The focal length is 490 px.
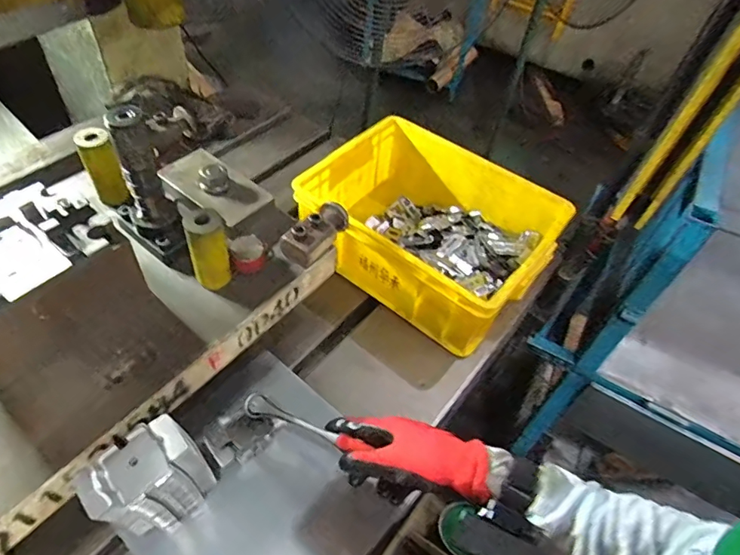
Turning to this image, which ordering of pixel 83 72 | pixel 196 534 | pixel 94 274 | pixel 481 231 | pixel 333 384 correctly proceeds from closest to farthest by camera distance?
pixel 94 274
pixel 196 534
pixel 333 384
pixel 481 231
pixel 83 72

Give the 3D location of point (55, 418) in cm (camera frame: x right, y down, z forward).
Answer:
(-30.1, 13.4, 44.4)

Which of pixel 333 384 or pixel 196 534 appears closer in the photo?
pixel 196 534

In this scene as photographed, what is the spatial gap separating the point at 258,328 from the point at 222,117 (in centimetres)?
55.5

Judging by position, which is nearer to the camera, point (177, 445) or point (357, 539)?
point (177, 445)

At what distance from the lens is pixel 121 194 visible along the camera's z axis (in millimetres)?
617

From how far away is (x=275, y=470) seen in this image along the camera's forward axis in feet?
1.841

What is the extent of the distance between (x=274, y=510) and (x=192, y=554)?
95 mm

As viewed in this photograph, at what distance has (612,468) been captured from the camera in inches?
59.25

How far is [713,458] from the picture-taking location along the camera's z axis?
992mm

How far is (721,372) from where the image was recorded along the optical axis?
1083 millimetres

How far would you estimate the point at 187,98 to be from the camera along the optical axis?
984 mm

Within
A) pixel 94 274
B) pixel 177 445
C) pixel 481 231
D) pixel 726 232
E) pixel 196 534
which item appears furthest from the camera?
pixel 726 232

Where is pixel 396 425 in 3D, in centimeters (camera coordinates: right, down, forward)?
(2.5, 14.6, 48.3)

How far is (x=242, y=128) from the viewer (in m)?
0.983

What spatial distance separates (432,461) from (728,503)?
1.029m

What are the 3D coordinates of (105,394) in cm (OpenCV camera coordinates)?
(-26.3, 11.7, 46.6)

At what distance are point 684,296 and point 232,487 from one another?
3.537 ft

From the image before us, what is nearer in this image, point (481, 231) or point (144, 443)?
point (144, 443)

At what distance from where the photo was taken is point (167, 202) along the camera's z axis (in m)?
0.585

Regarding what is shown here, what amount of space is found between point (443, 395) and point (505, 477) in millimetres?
234

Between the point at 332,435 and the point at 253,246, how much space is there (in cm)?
23.2

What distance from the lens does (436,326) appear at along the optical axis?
27.20 inches
